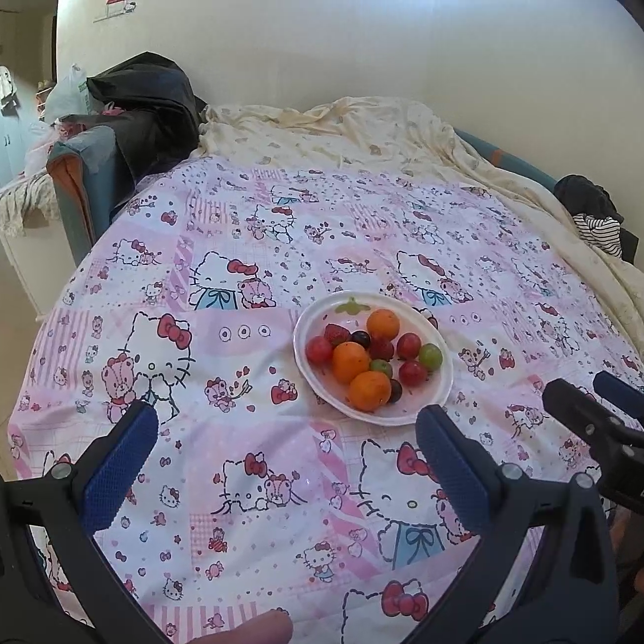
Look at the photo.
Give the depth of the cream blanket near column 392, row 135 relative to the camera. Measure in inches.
The camera is 47.1 inches from the cream blanket near column 392, row 135.
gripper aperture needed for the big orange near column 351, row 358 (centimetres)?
It measures about 4.2 centimetres.
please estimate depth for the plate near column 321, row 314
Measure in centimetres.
That's 38.3 centimetres.
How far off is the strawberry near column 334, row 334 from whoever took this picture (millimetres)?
The depth is 346 millimetres.
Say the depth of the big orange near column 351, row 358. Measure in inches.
Looks like 12.2 inches.
